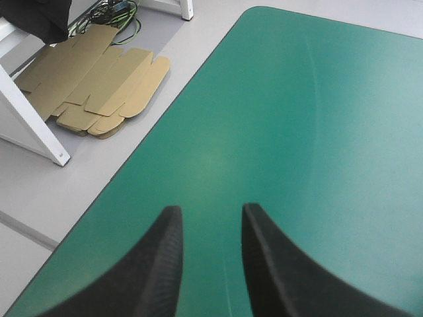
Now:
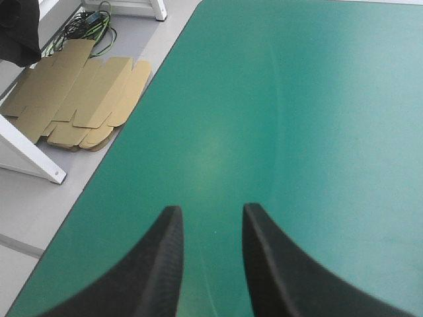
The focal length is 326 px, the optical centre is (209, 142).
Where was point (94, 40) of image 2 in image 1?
[118, 29]
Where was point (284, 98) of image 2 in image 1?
[322, 122]
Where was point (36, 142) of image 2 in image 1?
[45, 121]
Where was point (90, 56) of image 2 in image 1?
[111, 43]
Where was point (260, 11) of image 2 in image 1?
[305, 30]
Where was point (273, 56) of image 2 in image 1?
[315, 78]
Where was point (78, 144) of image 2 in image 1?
[87, 130]
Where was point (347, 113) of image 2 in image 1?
[385, 148]
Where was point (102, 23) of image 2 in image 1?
[129, 13]
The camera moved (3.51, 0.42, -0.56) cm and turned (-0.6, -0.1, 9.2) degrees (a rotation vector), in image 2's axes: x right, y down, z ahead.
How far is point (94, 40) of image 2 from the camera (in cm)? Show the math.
In image 1: (118, 29)
Lens distortion: small
Without the rotation = (118, 29) rotated by (0.6, 0.1, -9.2) degrees = (101, 41)
Parallax in x = 101 - 94 = 7 px, too small to triangulate
Depth ≈ 157.4 cm
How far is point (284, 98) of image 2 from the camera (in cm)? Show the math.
In image 1: (322, 122)
Lens distortion: small
Without the rotation = (322, 122) rotated by (0.6, 0.1, -9.2) degrees = (318, 101)
Parallax in x = 318 - 284 = 34 px
Pixels from centre = 318 - 209 = 109 px
Depth = (focal length · move right - pixels from centre · move ahead) / parallax = (326 · 3.51 - 109 · (-0.56)) / 34 = (1144.26 - (-61.04)) / 34 = 1205.3 / 34 = 35.4 cm
